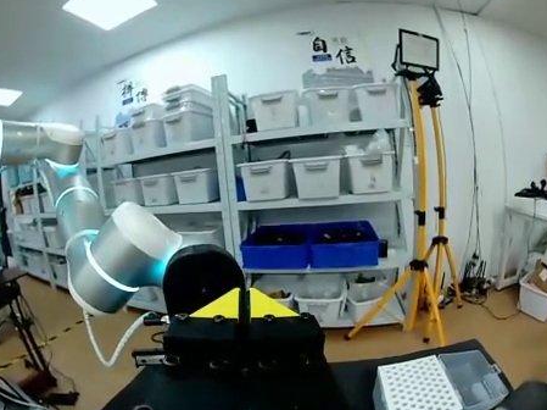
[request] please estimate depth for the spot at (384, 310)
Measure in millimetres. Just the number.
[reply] 1519
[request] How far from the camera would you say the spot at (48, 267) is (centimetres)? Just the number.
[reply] 215
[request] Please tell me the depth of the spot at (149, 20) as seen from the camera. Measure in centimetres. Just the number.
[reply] 166
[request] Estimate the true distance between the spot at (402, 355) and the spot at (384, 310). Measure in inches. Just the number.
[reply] 51
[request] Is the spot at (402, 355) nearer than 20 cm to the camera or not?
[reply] no
